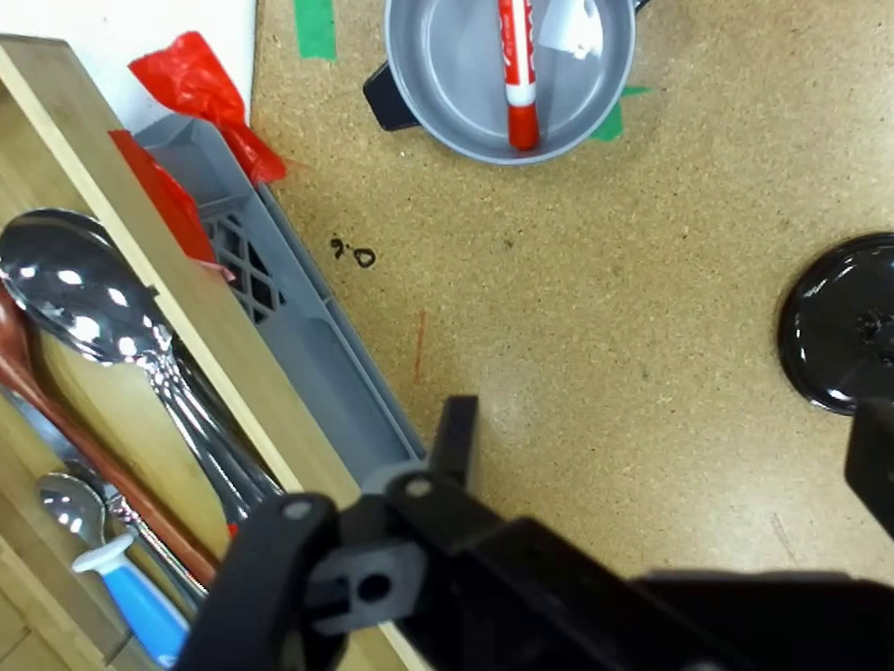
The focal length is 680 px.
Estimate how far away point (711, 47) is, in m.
0.393
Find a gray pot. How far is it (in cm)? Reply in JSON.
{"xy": [453, 79], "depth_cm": 40.7}
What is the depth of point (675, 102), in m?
0.404
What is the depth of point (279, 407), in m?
0.330
